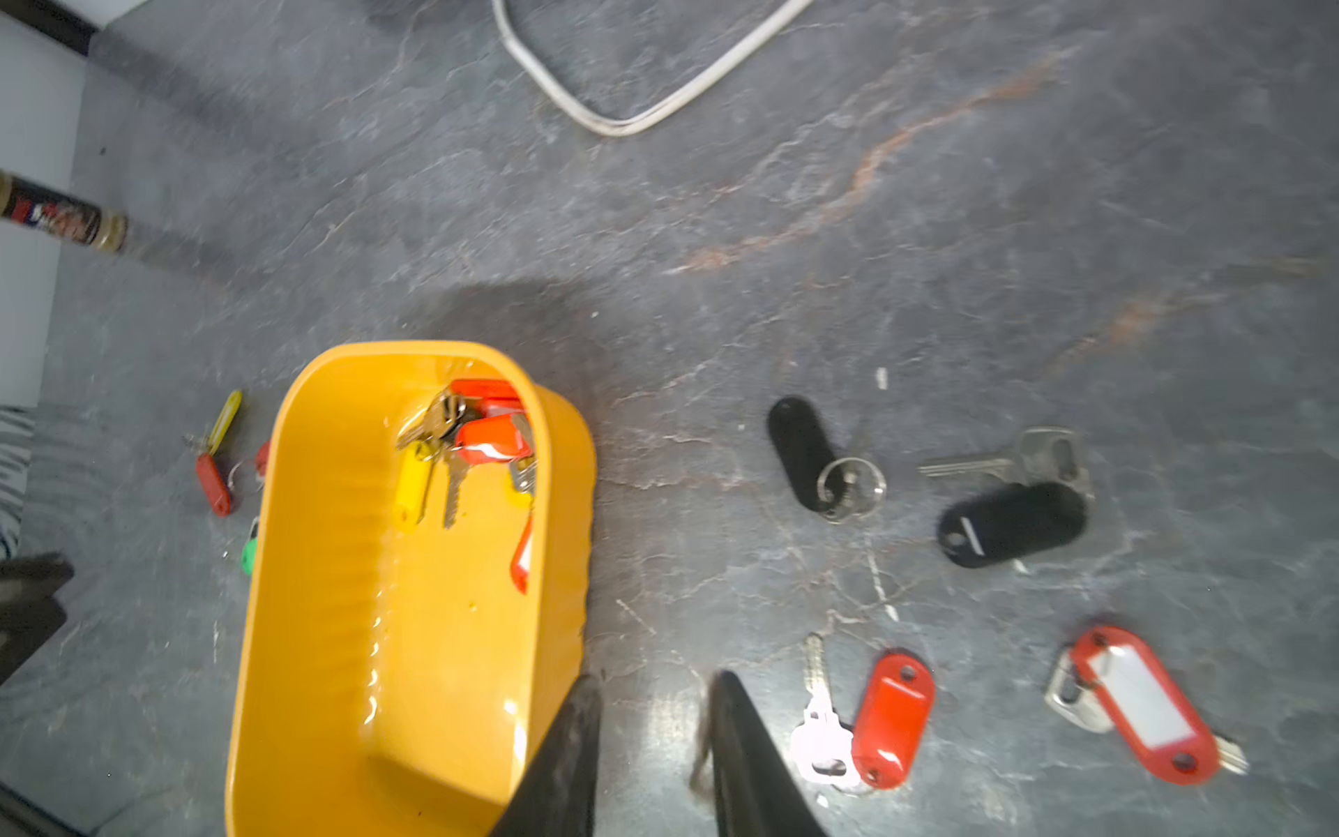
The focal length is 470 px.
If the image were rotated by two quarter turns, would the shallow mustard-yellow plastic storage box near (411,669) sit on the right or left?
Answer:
Right
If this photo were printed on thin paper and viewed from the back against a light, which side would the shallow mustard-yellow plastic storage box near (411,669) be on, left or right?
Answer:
Right
